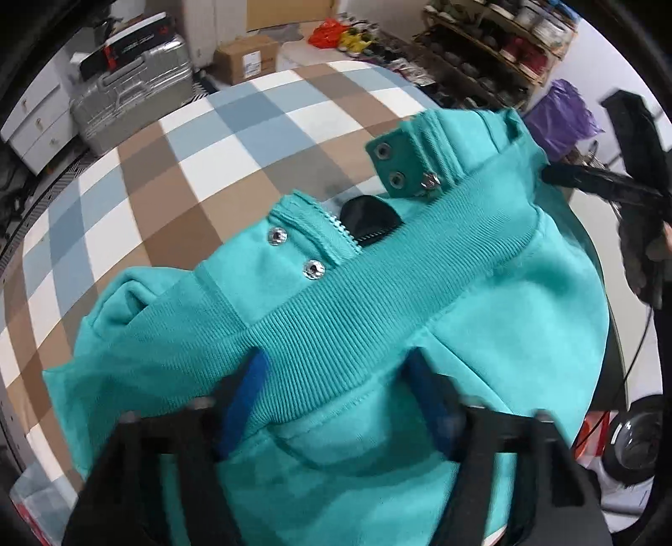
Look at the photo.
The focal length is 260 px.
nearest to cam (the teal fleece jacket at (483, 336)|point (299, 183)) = teal fleece jacket at (483, 336)
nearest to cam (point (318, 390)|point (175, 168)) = point (318, 390)
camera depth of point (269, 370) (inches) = 3.6
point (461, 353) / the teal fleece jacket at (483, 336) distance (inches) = 0.6
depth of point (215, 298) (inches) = 3.8
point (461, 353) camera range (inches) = 3.8
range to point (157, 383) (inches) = 3.3
